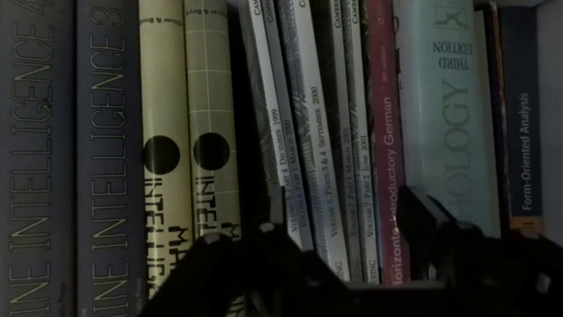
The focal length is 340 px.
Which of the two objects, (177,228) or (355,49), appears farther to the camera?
(177,228)

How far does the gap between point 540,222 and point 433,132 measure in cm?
11.1

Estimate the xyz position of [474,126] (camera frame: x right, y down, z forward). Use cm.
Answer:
(10.2, -1.7, 18.3)

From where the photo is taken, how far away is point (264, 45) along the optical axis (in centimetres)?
17.7

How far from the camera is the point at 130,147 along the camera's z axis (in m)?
0.202

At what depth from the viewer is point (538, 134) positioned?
0.224 metres

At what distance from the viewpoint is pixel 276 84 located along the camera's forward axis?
0.595 ft

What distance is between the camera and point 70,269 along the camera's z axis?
0.625 feet

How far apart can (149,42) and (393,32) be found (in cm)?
14.2

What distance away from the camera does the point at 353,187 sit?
182 mm

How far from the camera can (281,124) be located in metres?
0.176

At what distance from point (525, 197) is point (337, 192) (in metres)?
0.130

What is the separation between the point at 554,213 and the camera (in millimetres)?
215

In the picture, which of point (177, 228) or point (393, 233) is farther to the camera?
point (177, 228)

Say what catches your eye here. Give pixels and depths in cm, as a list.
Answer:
- pinkish-red book [388,156]: 18.3 cm
- thick pale green-blue book [456,105]: 18.0 cm
- dark blue book [522,116]: 22.0 cm

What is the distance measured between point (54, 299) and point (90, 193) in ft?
0.199

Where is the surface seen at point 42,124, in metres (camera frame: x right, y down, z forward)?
(-0.132, -0.019, 0.189)
